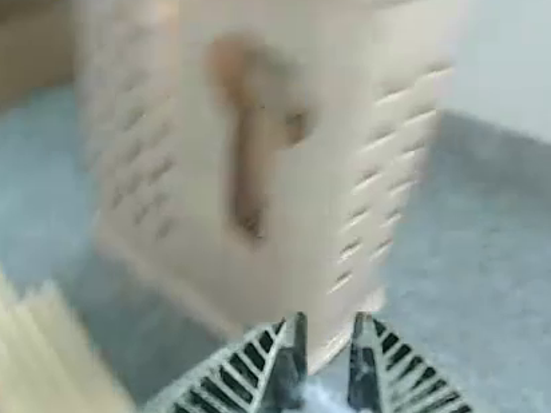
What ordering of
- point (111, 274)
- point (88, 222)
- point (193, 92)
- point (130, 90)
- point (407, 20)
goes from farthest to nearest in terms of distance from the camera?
point (88, 222)
point (111, 274)
point (130, 90)
point (193, 92)
point (407, 20)

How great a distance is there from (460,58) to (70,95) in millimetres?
272

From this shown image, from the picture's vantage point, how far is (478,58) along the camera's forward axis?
426 millimetres

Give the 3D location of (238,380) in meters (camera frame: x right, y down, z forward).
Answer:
(-0.006, 0.030, 0.106)

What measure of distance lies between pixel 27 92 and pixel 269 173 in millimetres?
265

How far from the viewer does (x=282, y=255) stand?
0.218 metres

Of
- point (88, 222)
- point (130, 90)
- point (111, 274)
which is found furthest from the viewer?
point (88, 222)

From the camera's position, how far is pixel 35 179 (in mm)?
343

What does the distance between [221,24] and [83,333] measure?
0.151 m

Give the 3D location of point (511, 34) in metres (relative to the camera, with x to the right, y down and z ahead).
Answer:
(0.164, -0.121, 0.407)

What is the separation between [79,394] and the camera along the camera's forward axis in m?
0.241

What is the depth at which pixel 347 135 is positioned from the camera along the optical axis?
0.186 meters

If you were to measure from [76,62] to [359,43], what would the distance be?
318mm

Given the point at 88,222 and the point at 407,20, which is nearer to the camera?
the point at 407,20

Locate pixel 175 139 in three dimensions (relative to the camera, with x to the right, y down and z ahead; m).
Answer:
(-0.036, -0.024, 0.227)

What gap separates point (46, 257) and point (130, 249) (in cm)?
4.5

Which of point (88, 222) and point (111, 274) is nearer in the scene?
point (111, 274)

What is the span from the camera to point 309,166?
19.3 cm

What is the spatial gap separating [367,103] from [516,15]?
0.277m

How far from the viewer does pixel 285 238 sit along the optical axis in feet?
0.700

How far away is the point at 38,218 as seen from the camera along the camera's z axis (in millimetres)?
320

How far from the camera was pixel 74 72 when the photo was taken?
1.435ft

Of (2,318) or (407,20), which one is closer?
(407,20)
